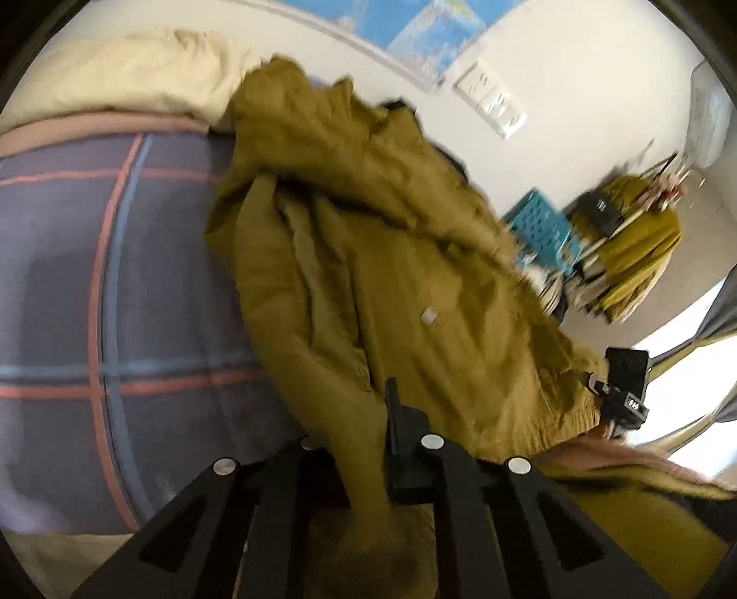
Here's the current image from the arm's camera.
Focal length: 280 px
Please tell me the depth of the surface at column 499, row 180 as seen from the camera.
About 77.5 cm.
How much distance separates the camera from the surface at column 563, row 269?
About 87.8 cm.
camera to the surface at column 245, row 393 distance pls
About 13.1 cm.
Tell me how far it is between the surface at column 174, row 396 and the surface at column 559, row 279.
About 138.6 cm.
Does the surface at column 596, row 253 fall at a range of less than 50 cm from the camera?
No.
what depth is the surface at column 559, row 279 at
About 108.1 cm.
